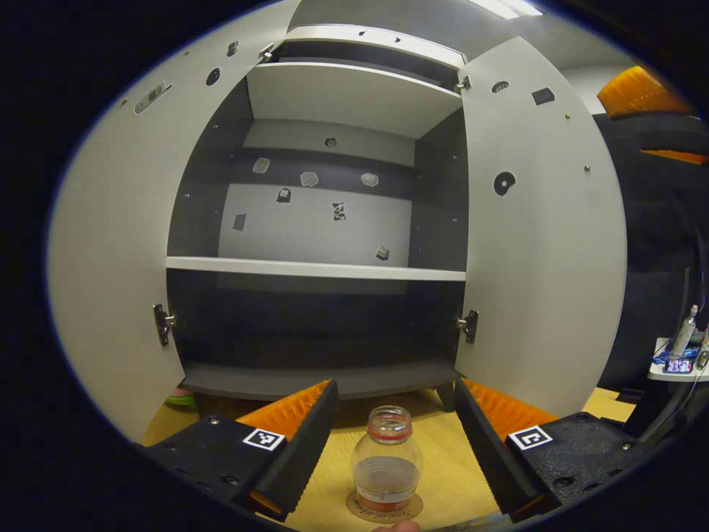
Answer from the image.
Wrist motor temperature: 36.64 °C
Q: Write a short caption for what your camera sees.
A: A robot gripper reaches toward a small container in front of a cupboard with its doors swung wide.
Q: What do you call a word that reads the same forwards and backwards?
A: A palindrome
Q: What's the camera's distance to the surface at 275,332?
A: 0.58m
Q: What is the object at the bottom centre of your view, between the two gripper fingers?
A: A clear jar or bottle
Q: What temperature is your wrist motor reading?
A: 36.64 °C
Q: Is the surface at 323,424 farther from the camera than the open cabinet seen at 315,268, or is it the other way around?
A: the open cabinet seen at 315,268
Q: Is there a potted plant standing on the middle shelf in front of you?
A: No, there is no potted plant on the shelf.
